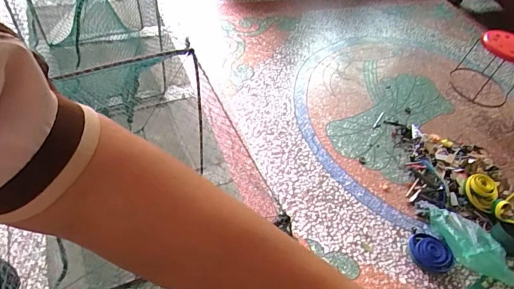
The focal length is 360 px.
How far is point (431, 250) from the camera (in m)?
1.332
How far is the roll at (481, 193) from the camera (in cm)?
150.5
